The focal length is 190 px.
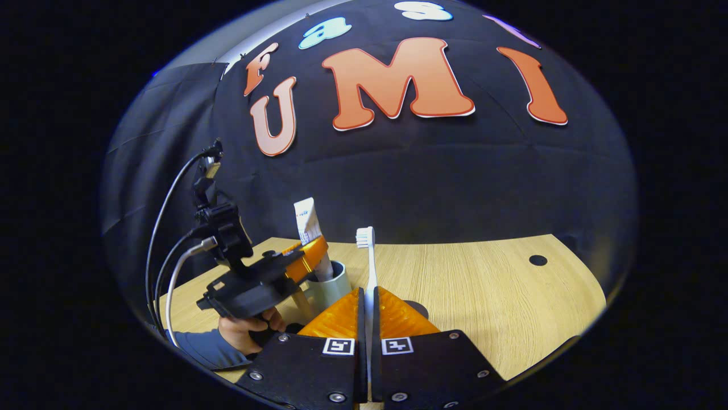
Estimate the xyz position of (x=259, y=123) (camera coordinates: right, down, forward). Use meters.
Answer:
(-0.409, -0.375, 0.530)

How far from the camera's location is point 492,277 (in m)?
0.292

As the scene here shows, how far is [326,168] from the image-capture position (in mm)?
500

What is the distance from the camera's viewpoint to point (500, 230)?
0.397m

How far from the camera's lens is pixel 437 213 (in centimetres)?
44.4

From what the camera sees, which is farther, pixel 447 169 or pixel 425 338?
pixel 447 169

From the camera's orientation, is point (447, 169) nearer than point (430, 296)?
No

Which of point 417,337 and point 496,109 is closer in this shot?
point 417,337

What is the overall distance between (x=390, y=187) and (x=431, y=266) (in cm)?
24.2

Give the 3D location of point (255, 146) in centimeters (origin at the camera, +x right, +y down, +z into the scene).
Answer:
(-43.8, -28.3, 57.9)

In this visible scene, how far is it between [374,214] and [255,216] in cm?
56.8

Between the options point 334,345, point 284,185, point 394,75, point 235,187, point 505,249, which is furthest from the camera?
point 235,187

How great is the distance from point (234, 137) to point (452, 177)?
852 mm

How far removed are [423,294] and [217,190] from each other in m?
0.966

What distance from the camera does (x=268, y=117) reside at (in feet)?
1.652

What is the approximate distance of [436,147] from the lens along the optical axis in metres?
0.369

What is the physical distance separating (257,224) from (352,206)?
51.9cm

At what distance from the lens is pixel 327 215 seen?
0.573 m

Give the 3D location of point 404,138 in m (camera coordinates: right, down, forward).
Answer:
(0.085, -0.187, 0.387)

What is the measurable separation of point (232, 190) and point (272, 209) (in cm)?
24.9

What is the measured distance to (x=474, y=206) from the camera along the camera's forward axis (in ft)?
1.305

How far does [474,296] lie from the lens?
25.9 cm

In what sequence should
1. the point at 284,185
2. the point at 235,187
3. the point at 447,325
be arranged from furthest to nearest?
1. the point at 235,187
2. the point at 284,185
3. the point at 447,325
